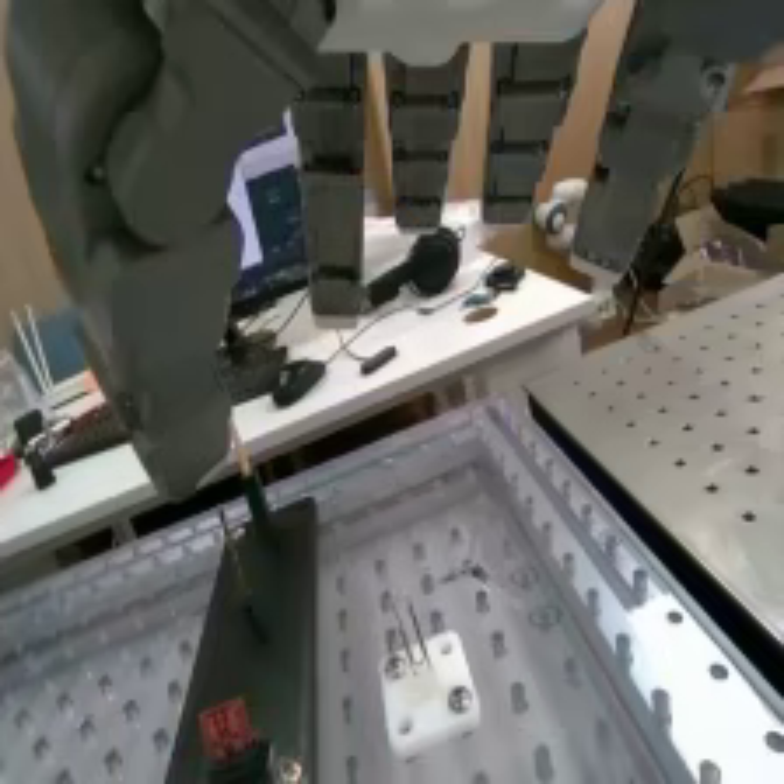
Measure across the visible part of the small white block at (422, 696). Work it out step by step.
Physical size: about 4.0 cm
Endpoints: (385, 713), (472, 676)
Apparent size = sqrt((472 - 385)^2 + (713 - 676)^2) = 95 px
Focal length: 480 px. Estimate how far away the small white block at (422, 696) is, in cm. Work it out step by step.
Depth = focal length * physical size / apparent size = 480 * 4.0 / 95 = 20.2 cm
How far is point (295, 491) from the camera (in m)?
0.400
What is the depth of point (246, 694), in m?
0.239
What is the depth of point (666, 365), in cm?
38.7
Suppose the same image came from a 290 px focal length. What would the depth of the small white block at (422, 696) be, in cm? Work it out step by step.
Depth = focal length * physical size / apparent size = 290 * 4.0 / 95 = 12.2 cm
